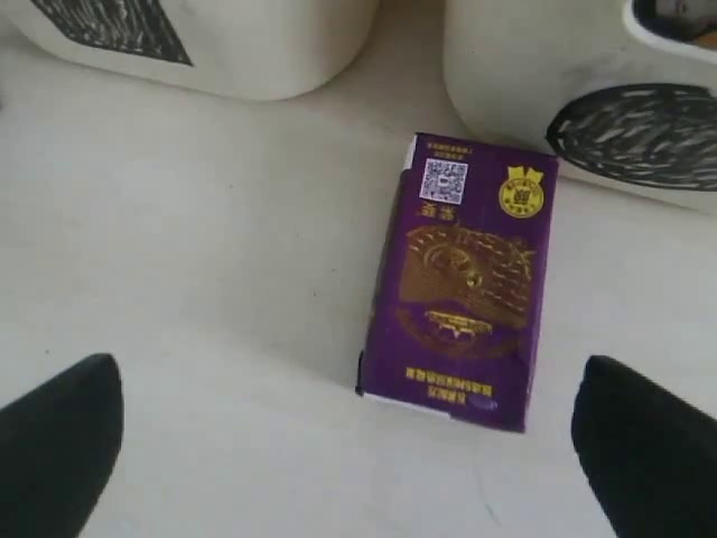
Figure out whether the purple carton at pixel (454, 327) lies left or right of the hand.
right
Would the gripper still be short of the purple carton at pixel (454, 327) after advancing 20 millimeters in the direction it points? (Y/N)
Y
